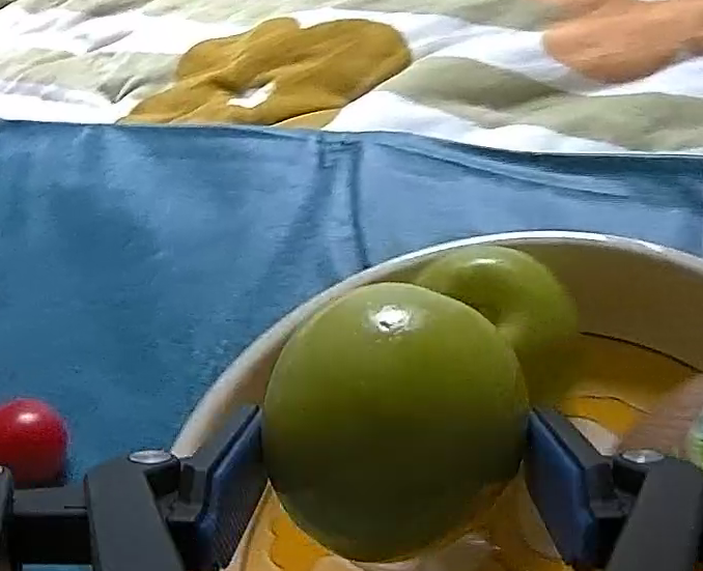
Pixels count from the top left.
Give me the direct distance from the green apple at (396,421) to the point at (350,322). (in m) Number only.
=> 0.019
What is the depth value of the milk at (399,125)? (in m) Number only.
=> Milk not visible
